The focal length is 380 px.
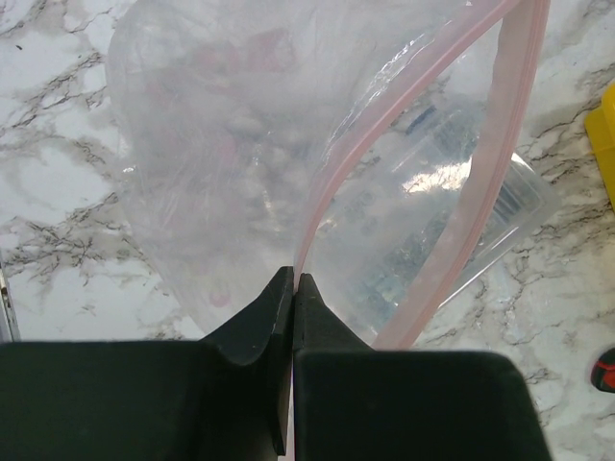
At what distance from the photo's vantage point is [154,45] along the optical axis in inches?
15.52

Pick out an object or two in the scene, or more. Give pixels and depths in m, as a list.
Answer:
- zip-top bag [211,144]: 0.389 m

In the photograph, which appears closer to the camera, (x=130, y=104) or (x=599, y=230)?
(x=599, y=230)

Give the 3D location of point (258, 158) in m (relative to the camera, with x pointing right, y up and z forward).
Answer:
(-0.052, 0.078, 0.385)

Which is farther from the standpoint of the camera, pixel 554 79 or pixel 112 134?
pixel 112 134

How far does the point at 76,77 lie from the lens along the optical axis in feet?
1.32

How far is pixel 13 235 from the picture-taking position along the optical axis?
411 mm

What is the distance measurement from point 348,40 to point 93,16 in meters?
0.28

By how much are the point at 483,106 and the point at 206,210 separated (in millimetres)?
295

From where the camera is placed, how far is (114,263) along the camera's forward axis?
0.40m

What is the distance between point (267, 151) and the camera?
0.38 m

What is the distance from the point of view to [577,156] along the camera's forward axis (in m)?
0.36

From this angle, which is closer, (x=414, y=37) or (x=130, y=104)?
(x=414, y=37)

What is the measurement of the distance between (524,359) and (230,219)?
0.32 meters

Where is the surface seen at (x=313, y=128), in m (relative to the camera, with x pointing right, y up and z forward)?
(0.004, 0.108, 0.380)

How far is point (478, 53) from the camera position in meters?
0.36

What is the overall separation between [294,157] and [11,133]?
1.038ft

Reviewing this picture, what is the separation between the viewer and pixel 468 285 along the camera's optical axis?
1.207 feet
